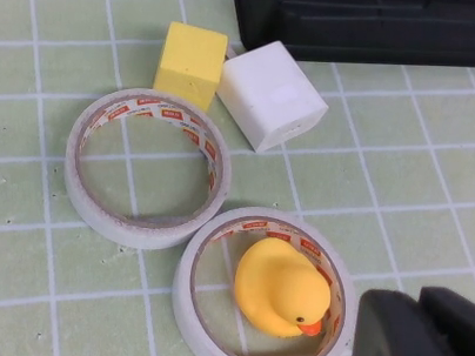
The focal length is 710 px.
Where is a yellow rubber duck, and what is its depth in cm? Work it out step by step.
Pixel: (283, 296)
Endpoints: (236, 274), (328, 304)
Span in pixels = sqrt((328 - 236)^2 + (304 - 274)^2) = 97 px
True span: about 4.9 cm
Depth = focal length * true span / span in pixels = 710 * 4.9 / 97 = 35.9 cm
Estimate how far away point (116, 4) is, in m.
0.483
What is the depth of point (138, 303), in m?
0.382
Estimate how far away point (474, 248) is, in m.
0.428
